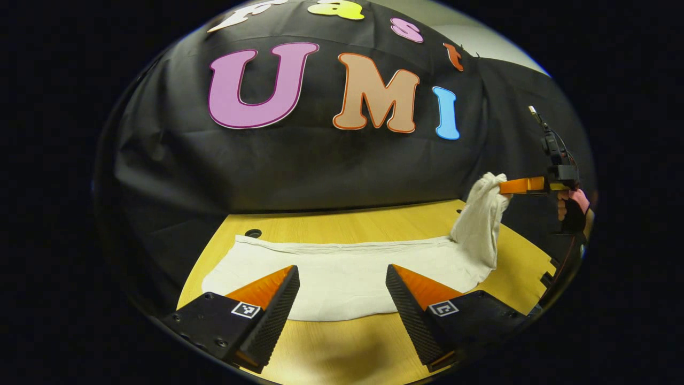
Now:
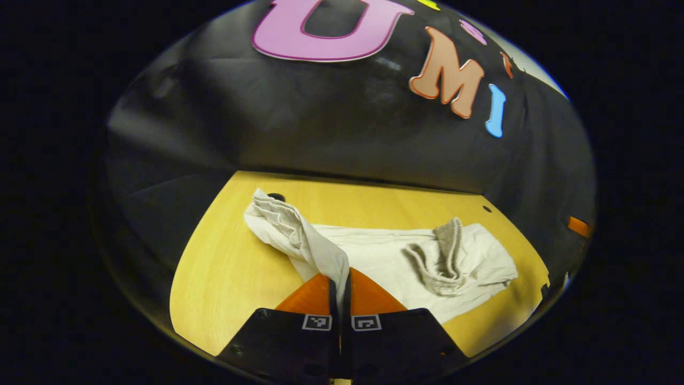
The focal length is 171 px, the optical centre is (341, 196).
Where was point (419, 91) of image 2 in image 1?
[345, 126]
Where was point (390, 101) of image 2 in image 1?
[324, 143]
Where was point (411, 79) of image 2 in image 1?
[334, 118]
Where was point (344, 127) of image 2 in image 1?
[294, 172]
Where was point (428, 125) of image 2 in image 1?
[365, 152]
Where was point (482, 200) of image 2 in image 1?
[458, 204]
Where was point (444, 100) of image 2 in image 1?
[377, 125]
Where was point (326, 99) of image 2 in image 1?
[273, 154]
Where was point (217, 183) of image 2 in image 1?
[214, 225]
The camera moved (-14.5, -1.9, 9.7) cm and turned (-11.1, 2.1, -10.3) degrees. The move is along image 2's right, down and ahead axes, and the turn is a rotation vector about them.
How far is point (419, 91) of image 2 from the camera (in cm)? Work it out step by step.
In image 1: (345, 126)
Lens distortion: too large to triangulate
Depth by eye ≈ 31.6 cm
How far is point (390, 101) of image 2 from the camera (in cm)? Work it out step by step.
In image 1: (324, 143)
Lens distortion: too large to triangulate
Depth by eye ≈ 33.4 cm
